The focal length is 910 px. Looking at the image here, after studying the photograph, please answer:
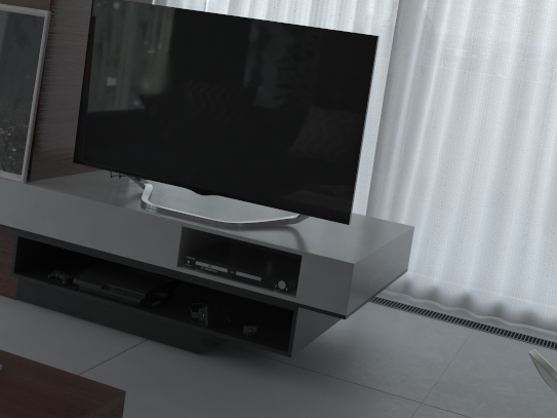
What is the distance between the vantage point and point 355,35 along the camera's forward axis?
3.27 m

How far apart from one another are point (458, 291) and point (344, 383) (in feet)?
4.42

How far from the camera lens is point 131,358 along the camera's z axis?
11.1 ft

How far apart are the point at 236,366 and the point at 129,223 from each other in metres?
0.67

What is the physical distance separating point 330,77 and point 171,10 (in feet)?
2.36

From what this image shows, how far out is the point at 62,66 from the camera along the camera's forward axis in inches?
147

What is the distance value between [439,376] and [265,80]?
53.5 inches

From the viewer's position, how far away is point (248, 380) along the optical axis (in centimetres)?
335

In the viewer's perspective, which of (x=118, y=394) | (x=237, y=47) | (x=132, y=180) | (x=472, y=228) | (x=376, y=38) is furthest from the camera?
(x=472, y=228)

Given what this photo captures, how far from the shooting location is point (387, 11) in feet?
15.1

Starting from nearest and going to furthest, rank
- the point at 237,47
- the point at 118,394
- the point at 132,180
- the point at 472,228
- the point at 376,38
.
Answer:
the point at 118,394 → the point at 376,38 → the point at 237,47 → the point at 132,180 → the point at 472,228

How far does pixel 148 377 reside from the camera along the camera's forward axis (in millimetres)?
3238

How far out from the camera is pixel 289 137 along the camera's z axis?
3415 millimetres

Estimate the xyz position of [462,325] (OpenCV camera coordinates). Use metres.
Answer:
(0.87, 0.55, 4.39)

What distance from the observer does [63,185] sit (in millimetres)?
3738

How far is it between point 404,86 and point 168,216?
1.69 meters

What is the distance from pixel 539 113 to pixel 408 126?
630 mm

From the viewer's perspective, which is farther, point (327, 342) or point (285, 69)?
point (327, 342)

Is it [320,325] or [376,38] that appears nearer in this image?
[376,38]

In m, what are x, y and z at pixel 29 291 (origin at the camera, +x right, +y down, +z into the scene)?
(-1.03, 0.34, 3.78)

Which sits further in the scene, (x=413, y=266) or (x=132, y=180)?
(x=413, y=266)

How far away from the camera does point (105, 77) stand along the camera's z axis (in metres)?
3.69

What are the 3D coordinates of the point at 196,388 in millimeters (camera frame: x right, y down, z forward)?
(-285, 617, 3206)
